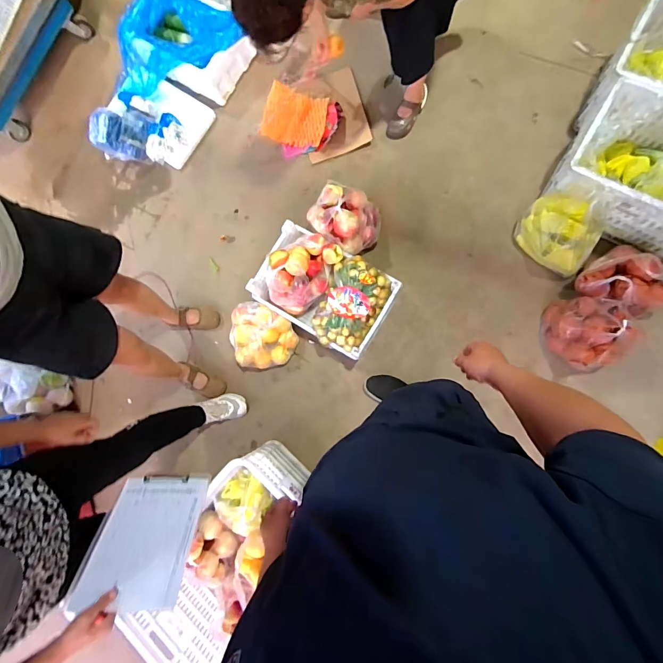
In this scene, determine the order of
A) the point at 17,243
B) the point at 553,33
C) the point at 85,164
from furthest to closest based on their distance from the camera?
1. the point at 85,164
2. the point at 553,33
3. the point at 17,243

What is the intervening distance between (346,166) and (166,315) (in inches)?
36.02

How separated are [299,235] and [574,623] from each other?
1.341 m

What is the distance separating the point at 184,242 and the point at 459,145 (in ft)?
3.816

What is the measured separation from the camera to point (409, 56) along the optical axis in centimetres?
125.4

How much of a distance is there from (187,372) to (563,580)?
4.701 feet

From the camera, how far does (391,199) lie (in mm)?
1454

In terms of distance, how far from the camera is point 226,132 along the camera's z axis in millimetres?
1529

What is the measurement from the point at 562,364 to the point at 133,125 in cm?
186.8

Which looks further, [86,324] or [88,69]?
[88,69]

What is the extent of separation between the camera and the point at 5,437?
2.527 ft

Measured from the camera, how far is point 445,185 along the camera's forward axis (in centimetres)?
145.9

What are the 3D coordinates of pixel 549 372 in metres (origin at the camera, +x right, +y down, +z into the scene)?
(0.774, 0.146, 1.329)

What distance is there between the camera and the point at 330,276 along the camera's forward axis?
1.351 meters

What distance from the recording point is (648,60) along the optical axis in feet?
4.122

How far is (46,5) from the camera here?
151.5cm

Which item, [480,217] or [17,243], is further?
[480,217]

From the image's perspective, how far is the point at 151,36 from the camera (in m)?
1.525

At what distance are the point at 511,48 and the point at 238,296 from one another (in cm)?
141.6

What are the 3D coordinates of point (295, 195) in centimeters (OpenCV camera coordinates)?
(-14.4, -54.7, 150.0)

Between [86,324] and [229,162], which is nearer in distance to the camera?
[86,324]

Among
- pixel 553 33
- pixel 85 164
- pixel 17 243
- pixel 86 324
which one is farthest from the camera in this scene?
pixel 85 164

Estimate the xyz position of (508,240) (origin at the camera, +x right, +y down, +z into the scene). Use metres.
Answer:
(0.651, -0.333, 1.373)
